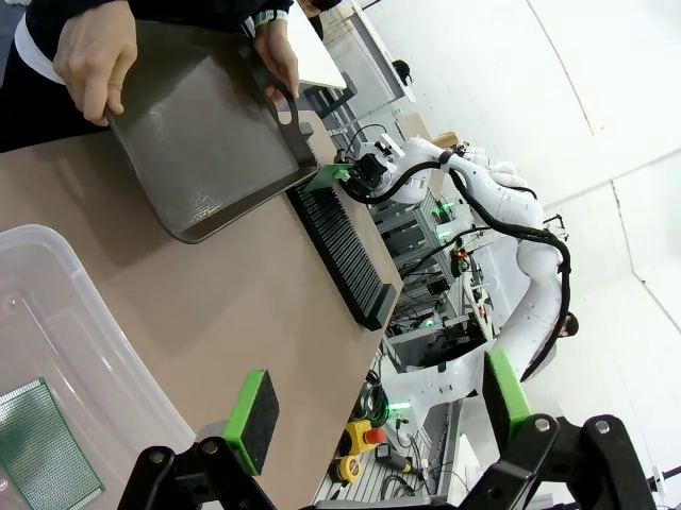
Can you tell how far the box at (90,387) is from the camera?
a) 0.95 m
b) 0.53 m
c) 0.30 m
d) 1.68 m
c) 0.30 m
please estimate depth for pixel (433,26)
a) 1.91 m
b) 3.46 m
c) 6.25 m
b) 3.46 m
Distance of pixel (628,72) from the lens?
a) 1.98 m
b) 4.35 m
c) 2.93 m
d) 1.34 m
c) 2.93 m
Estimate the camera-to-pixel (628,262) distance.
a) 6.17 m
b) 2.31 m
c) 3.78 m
c) 3.78 m
